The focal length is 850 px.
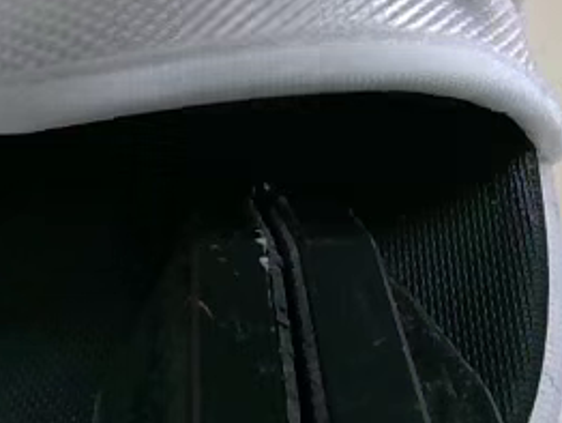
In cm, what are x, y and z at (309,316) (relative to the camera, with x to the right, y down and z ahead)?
(0.2, 0.8, 6.8)

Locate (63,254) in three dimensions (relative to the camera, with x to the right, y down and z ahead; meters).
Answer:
(-0.026, 0.005, 0.099)

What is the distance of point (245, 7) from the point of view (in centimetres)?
7.9

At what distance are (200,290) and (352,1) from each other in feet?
0.104

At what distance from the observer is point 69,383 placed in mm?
98

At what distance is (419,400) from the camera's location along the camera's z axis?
64 mm

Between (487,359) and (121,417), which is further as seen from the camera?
(487,359)

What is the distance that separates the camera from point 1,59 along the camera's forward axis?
81 mm

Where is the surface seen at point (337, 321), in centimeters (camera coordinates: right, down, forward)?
(0.4, 0.8, 6.8)

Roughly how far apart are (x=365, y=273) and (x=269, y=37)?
0.92 inches

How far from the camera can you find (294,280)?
0.072 m

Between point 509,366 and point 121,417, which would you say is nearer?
point 121,417

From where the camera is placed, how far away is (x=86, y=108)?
7.9cm

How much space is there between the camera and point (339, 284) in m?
0.071

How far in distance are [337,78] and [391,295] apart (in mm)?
22

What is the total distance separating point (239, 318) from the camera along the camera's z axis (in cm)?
6.8

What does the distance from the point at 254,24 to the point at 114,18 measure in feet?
0.044

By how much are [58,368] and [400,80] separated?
0.051 metres

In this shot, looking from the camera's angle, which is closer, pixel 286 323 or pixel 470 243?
pixel 286 323

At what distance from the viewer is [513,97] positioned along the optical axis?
0.306 feet
